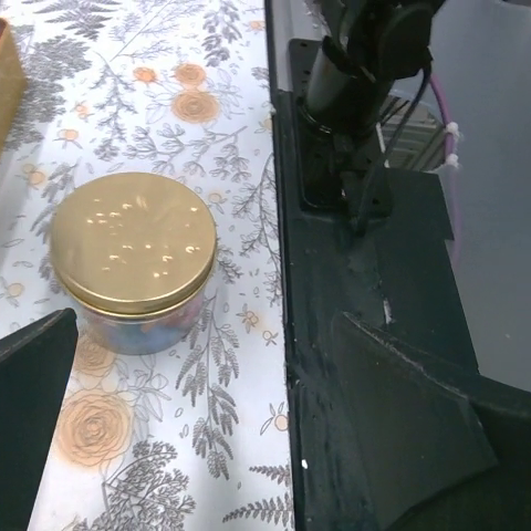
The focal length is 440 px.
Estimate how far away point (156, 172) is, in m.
0.323
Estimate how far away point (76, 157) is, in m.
0.323
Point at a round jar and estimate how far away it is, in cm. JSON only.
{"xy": [133, 235], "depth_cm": 21.4}
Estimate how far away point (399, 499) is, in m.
0.098
